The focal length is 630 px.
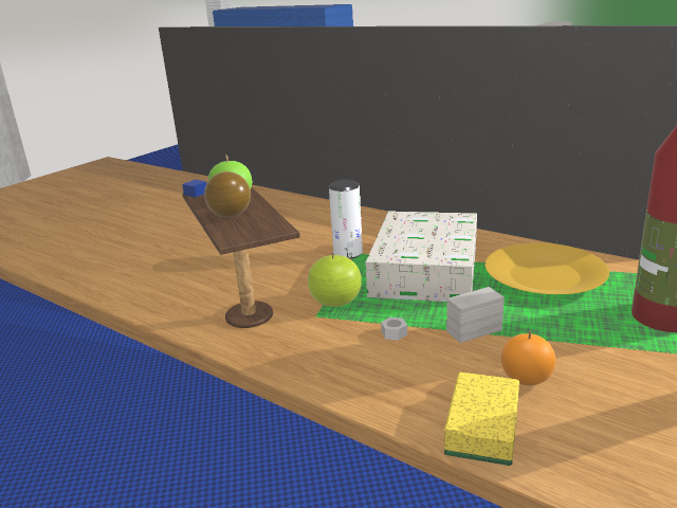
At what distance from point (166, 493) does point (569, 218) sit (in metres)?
1.400

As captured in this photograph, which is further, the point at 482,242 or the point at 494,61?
the point at 494,61

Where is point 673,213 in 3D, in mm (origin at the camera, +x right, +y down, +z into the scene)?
(419, -51, 785)

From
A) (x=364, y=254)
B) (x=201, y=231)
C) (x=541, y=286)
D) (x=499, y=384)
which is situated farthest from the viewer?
(x=201, y=231)

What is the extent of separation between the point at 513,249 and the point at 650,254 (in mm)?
271

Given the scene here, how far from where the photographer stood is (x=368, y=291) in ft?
3.215

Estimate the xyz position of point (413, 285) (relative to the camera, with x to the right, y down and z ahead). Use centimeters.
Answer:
(11.4, 4.8, 95.8)

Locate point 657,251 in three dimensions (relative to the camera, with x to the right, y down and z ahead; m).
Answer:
(0.415, -0.003, 0.817)

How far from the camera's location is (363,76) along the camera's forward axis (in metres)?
1.568

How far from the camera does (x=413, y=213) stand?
1.134 metres

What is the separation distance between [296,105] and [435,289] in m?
0.946

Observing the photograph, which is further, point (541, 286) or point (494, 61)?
point (494, 61)

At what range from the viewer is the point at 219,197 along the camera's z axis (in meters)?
0.822

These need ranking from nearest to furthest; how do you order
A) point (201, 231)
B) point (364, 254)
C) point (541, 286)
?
point (541, 286)
point (364, 254)
point (201, 231)

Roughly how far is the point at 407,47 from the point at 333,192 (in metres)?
0.571

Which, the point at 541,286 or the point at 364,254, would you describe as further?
the point at 364,254

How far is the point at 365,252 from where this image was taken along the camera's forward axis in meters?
1.143

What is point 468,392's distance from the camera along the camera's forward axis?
2.300 ft

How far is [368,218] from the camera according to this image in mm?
1296

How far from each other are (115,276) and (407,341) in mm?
556

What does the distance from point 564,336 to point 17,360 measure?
2.448 metres

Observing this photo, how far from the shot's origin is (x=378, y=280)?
0.968 metres

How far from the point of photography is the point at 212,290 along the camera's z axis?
1.041 m
